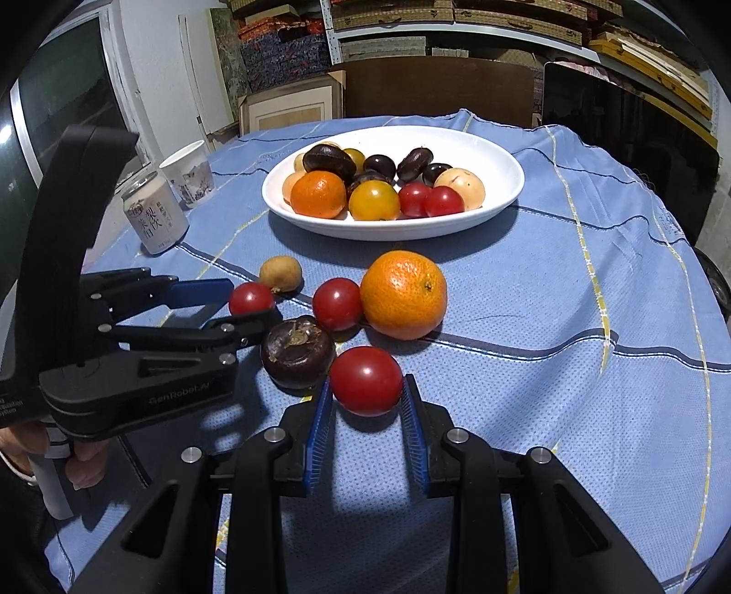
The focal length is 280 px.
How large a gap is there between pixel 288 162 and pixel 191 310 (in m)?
0.199

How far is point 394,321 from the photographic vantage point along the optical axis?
0.435ft

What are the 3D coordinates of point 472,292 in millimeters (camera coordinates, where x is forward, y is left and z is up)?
(174, -68, 13)

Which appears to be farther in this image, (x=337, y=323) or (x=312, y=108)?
(x=312, y=108)

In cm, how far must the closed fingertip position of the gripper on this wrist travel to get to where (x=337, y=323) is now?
4.1

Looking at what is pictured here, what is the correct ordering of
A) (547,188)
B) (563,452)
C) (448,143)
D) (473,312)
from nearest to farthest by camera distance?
(563,452)
(473,312)
(547,188)
(448,143)

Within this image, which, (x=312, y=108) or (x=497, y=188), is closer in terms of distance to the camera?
(x=497, y=188)

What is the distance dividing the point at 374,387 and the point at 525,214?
0.222 meters

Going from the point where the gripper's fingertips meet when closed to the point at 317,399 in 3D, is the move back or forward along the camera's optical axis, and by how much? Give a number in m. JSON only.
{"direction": "back", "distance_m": 0.030}

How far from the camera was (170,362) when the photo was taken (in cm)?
8.2

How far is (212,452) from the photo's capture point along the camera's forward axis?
0.126 meters

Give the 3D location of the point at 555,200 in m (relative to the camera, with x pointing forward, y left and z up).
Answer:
(0.237, -0.202, 0.119)

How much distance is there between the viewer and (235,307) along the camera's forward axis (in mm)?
160

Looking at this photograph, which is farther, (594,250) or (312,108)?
(312,108)

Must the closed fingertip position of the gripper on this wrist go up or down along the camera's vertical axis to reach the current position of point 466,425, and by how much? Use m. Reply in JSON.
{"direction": "down", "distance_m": 0.019}

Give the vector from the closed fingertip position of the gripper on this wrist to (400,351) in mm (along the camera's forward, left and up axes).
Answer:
(26, -17, 14)

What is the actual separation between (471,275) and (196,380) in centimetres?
17.2

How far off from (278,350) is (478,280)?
134 millimetres

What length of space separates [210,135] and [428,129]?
1.441 m

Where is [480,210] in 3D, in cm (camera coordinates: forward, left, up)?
(16.8, -7.5, 6.7)

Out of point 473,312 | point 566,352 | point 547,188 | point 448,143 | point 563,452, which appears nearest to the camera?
point 563,452

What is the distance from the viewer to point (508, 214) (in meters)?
0.225

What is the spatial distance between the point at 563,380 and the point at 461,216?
0.115m

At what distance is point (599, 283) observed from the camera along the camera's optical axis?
0.147 meters

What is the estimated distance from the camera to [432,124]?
1.387 ft

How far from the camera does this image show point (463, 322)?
0.161m

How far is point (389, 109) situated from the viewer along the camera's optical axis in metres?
1.016
